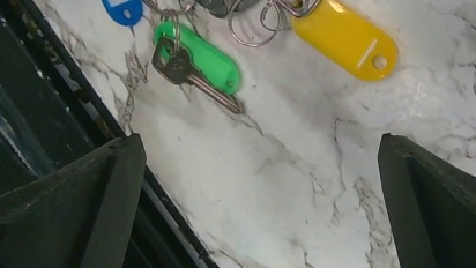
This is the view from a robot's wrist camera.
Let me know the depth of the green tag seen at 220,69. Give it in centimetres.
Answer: ~21.7 cm
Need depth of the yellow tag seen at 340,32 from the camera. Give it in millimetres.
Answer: ~187 mm
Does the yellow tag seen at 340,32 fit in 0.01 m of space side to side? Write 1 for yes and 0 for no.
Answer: 0
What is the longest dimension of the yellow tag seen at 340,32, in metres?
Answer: ~0.040 m
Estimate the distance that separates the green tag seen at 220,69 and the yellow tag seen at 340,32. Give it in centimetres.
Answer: ~6.3 cm
